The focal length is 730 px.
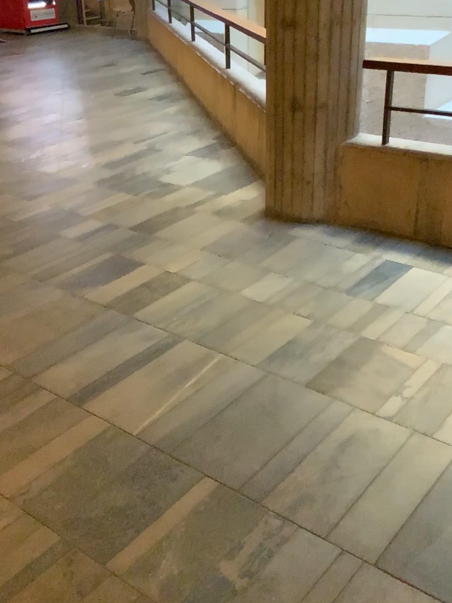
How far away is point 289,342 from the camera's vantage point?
10.1ft

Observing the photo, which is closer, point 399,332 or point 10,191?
point 399,332

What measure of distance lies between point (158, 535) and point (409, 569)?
2.27ft

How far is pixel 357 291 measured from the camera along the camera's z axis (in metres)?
3.47

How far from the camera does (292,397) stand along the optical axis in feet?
8.97

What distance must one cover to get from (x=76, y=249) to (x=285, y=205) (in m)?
1.22

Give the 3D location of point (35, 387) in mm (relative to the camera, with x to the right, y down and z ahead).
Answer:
(-737, 331, 2815)

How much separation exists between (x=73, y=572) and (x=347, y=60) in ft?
9.92

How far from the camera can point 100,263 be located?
3.82m

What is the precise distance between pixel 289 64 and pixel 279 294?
127cm

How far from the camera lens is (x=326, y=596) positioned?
1950 mm

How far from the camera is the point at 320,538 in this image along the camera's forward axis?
83.7 inches

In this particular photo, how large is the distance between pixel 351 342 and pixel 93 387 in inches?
42.1

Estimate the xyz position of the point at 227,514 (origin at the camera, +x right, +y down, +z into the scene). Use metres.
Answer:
(0.00, 0.63, 2.22)

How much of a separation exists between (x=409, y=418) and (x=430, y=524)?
50 cm

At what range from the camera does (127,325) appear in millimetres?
3240

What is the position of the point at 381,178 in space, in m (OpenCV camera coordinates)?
(0.86, -0.68, 4.02)

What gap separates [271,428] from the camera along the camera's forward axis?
2.57m

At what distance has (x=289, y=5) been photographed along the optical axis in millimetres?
3681
